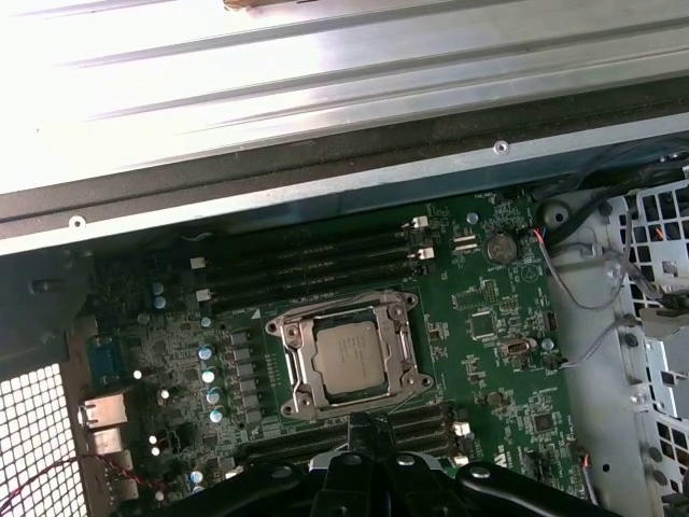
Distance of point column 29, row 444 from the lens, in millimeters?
Around 207 mm.
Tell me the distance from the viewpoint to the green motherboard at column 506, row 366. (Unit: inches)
11.3 in from the camera.
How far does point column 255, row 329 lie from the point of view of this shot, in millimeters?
About 280 mm.
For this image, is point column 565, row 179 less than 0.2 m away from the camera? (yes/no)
No
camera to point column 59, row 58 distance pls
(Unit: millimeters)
291 mm.
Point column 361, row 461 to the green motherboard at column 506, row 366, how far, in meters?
That's roughly 0.211 m.
